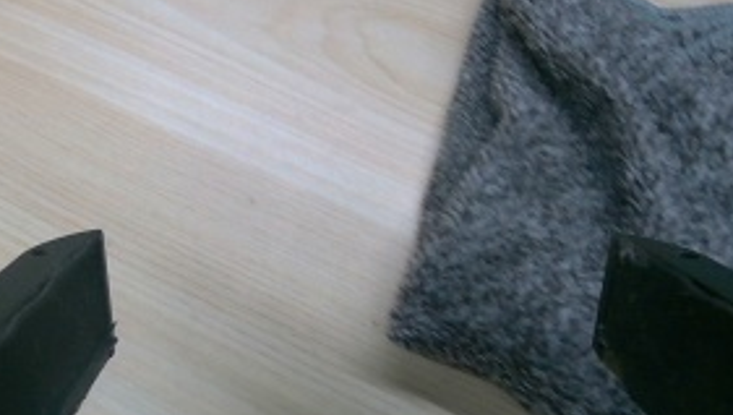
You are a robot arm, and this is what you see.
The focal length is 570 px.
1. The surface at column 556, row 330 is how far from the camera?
13.7 centimetres
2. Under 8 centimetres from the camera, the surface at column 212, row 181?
no
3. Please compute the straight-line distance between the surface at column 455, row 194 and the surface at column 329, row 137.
5.1 centimetres
